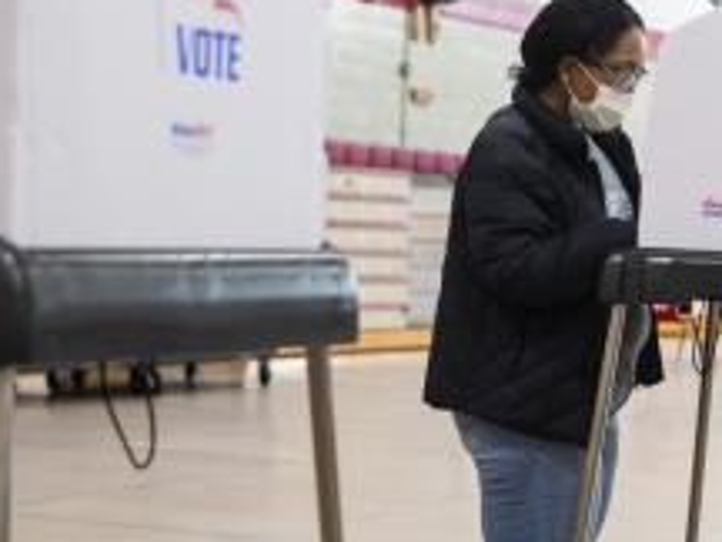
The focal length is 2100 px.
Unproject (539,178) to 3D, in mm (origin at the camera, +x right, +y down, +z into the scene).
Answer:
(311, -160, 3657)

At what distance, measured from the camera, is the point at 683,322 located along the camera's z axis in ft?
76.0

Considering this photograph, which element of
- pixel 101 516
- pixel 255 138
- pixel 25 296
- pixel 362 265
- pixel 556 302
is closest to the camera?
pixel 25 296

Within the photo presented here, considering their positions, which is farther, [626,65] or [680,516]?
[680,516]

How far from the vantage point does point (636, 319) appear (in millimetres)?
3631

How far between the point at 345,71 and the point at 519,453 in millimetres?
15037

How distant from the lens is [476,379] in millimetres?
3656

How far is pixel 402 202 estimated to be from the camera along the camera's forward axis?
18866mm

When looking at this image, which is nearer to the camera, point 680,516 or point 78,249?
point 78,249

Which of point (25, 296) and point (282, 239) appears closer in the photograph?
point (25, 296)

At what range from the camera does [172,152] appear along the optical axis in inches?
87.3

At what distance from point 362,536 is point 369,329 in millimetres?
11148

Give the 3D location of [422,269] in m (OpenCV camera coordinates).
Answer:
(0.59, -0.02, 19.89)

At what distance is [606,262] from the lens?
138 inches

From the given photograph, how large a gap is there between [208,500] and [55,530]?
1022 millimetres

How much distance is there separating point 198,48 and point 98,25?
191 millimetres

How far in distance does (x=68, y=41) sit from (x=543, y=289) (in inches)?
64.3

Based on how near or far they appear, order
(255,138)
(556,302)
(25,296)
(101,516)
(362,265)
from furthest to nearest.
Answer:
(362,265)
(101,516)
(556,302)
(255,138)
(25,296)

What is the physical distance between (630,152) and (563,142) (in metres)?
0.19

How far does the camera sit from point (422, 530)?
7542 mm

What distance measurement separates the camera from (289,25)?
7.94 ft

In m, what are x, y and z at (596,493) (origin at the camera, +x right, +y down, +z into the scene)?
(0.42, 0.40, 3.75)

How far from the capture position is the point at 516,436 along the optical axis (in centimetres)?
364
